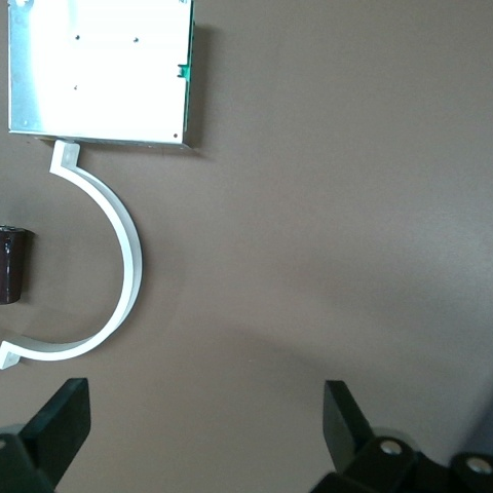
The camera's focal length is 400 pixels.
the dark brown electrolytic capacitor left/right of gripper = left
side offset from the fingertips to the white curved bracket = 6.6 inches left
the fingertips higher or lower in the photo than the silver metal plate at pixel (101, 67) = lower
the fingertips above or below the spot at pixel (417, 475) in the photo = above
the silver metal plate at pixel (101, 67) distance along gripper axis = 4.9 inches
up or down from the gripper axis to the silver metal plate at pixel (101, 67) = up
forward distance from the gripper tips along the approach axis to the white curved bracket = 6.3 inches
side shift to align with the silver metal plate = 3.1 inches left
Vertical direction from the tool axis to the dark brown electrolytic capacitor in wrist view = up
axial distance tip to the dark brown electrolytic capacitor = 6.2 inches
